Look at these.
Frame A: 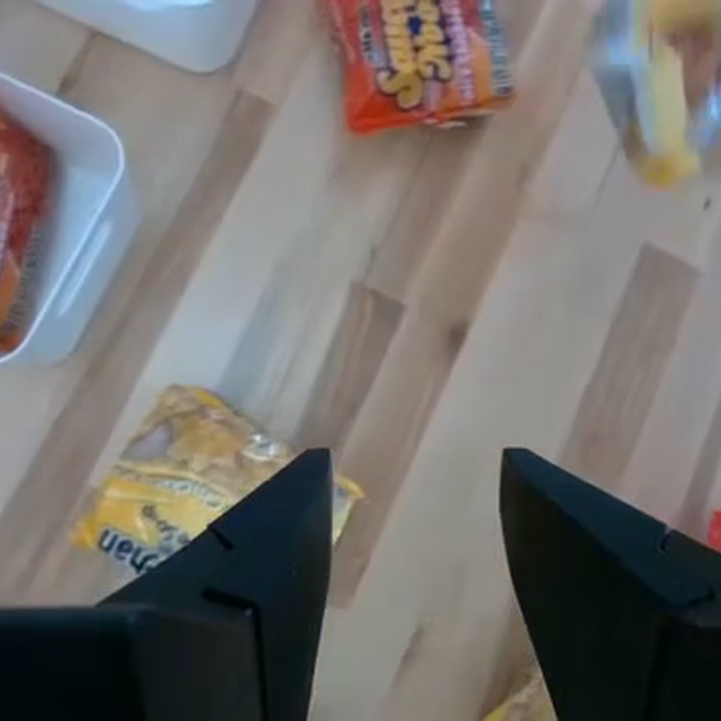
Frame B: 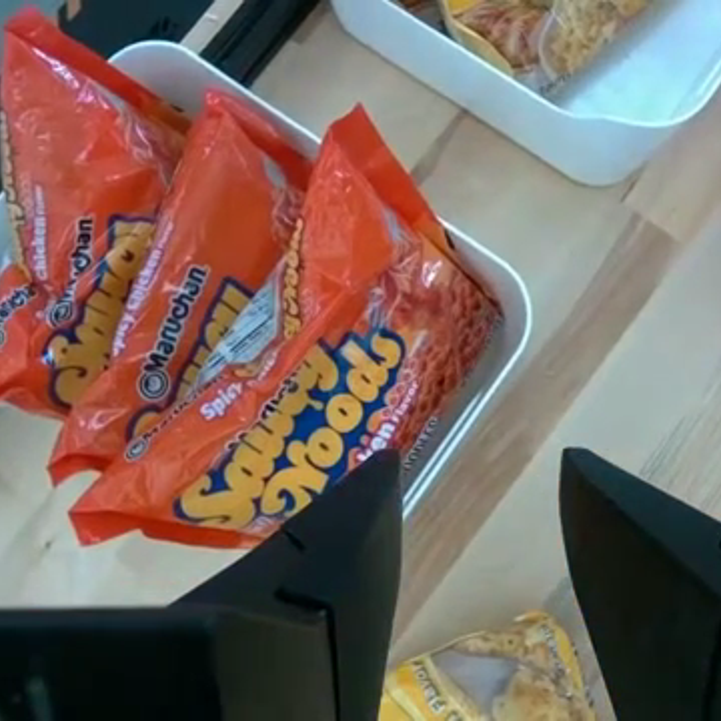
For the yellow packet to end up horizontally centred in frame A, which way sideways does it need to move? right
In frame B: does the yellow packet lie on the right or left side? right
